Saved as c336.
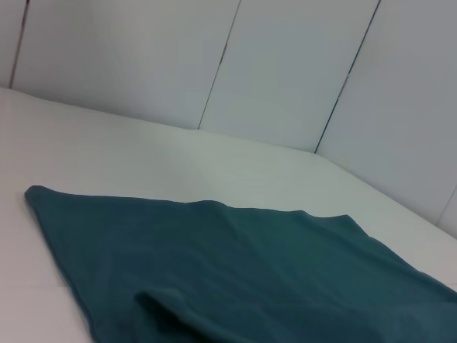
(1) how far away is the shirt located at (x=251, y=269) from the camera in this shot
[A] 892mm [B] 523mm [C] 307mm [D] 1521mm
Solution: [B] 523mm
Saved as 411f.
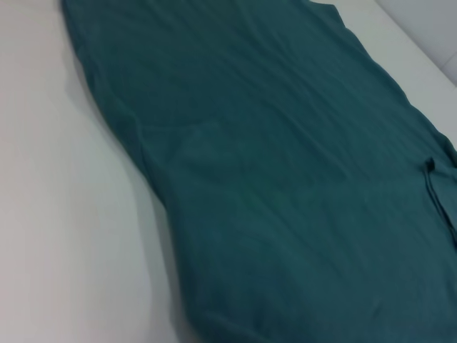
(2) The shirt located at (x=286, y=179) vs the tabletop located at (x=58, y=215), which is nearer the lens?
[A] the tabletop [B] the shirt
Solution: [A] the tabletop
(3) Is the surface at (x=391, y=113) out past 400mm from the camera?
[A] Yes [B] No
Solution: [A] Yes
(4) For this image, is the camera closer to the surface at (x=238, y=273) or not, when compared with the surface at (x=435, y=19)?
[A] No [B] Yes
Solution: [B] Yes
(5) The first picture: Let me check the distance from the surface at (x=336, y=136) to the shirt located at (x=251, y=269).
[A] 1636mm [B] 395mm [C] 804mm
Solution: [C] 804mm
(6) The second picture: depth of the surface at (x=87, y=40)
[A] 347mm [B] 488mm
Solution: [A] 347mm
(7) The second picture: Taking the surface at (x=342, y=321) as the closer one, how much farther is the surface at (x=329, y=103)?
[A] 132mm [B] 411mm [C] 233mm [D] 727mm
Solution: [C] 233mm
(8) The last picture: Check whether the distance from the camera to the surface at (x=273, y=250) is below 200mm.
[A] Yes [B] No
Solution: [B] No
